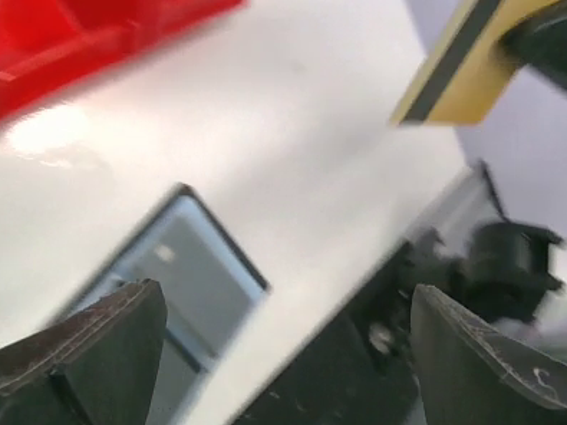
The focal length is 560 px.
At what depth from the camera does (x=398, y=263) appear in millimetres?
572

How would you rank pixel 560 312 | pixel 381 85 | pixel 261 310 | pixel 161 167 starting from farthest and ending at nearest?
pixel 381 85 → pixel 560 312 → pixel 261 310 → pixel 161 167

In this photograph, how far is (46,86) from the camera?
0.300m

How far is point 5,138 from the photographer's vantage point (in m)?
0.314

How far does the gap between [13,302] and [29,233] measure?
0.127 ft

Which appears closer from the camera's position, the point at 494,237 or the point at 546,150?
the point at 494,237

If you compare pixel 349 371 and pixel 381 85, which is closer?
pixel 349 371

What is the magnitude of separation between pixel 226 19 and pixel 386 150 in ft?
0.767

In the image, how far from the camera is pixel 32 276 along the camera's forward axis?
308mm

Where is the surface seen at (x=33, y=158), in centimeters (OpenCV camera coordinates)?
(-14.1, -3.0, 32.3)

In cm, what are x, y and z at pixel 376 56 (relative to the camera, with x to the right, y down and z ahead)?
(10.5, -17.5, 63.5)

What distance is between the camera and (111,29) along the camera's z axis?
0.328 meters

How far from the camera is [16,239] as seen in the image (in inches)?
12.09

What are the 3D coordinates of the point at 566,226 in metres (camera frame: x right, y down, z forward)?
(0.397, 0.019, 0.771)

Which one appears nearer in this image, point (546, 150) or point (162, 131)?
point (162, 131)

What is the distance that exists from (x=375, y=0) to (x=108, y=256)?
0.473m

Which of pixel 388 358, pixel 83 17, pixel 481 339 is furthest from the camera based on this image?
pixel 388 358

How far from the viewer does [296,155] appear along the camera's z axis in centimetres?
49.4

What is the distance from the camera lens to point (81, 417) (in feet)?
0.313

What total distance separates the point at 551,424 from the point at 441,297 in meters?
0.065

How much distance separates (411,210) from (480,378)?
0.552 meters

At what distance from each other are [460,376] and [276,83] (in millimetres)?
422

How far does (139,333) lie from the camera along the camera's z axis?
5.02 inches
